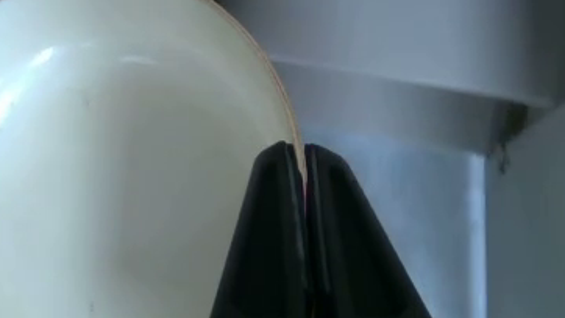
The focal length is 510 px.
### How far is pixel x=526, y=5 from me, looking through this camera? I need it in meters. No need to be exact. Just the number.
0.52

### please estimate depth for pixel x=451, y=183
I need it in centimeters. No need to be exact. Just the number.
90

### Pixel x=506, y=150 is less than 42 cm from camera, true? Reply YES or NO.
NO

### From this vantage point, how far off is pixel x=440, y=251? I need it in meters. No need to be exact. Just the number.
0.89

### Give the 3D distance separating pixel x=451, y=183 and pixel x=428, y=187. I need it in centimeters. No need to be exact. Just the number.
4

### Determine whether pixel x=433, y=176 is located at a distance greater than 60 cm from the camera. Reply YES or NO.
YES

